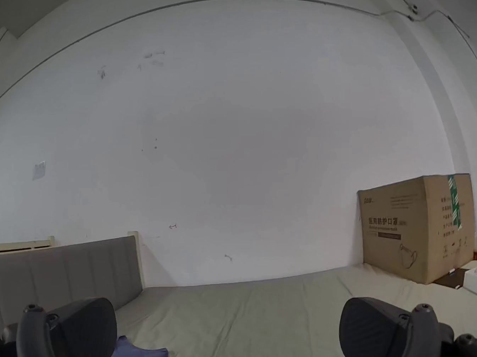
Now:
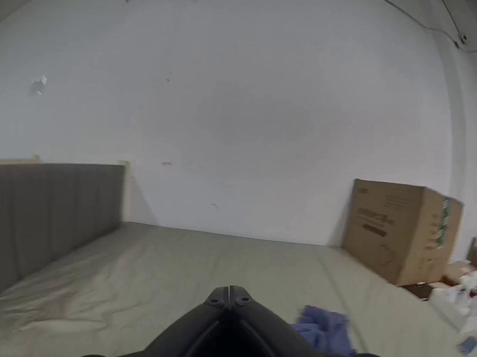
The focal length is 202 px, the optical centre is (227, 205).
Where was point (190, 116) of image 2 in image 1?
[184, 178]
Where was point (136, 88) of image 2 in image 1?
[130, 161]
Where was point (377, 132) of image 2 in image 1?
[364, 138]
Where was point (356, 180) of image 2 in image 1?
[358, 193]
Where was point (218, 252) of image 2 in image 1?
[237, 301]
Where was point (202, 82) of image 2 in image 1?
[188, 143]
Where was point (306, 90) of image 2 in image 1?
[284, 122]
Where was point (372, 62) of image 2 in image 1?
[339, 71]
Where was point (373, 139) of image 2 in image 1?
[363, 145]
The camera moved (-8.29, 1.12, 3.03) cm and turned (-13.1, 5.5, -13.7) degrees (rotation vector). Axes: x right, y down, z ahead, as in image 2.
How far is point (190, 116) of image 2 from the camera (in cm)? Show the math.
Match in image 1: (184, 178)
Lens distortion: too large to triangulate
Depth by eye ≈ 113.9 cm
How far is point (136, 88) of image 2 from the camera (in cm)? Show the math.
Match in image 1: (130, 161)
Lens distortion: too large to triangulate
Depth by eye ≈ 109.7 cm
